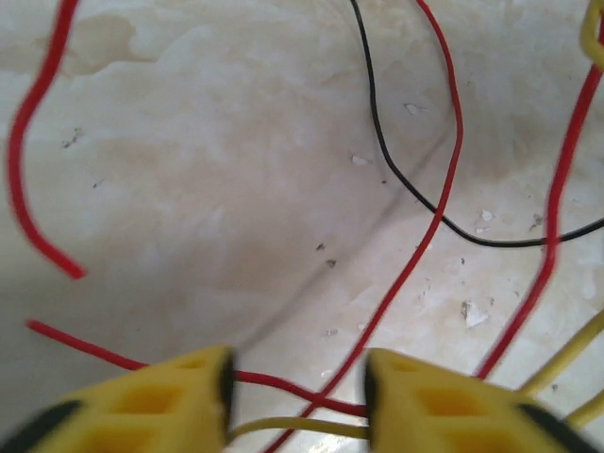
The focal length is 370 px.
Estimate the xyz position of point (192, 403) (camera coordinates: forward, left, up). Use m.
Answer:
(0.065, 0.018, -0.031)

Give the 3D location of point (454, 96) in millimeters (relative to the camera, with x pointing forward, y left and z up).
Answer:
(221, -95, 80)

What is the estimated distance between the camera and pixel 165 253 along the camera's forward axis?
145 millimetres

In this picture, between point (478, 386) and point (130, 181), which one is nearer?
point (478, 386)

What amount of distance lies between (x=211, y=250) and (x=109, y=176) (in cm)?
4.9

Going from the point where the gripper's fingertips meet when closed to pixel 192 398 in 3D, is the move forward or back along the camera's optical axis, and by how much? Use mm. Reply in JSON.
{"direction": "back", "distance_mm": 28}

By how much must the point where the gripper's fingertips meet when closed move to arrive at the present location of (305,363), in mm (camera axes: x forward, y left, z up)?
(59, -3, -21)

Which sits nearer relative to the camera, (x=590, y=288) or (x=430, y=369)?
(x=430, y=369)

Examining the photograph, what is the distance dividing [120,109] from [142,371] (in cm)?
11.8

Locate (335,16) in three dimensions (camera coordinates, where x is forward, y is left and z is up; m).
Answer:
(0.205, -0.022, 0.119)

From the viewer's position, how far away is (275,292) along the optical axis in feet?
0.511

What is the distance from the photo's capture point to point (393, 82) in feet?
0.679

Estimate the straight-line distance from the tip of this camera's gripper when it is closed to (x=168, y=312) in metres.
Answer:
0.067

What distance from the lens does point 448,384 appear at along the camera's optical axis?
7.2cm

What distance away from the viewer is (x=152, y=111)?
0.157m

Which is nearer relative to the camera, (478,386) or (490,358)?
(478,386)

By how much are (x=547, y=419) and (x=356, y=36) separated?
0.202m

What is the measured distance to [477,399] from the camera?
6.7 centimetres

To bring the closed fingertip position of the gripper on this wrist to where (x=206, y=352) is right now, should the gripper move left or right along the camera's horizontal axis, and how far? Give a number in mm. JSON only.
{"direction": "left", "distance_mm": 22}

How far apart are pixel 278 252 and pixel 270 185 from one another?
31 millimetres

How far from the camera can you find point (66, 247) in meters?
0.134

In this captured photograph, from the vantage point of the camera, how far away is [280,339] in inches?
5.97

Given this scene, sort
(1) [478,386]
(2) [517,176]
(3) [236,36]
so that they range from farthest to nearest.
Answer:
(2) [517,176] → (3) [236,36] → (1) [478,386]

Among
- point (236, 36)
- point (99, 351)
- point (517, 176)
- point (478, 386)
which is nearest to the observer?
point (478, 386)

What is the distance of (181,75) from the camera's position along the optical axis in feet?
0.543

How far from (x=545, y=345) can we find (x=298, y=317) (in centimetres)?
14.2
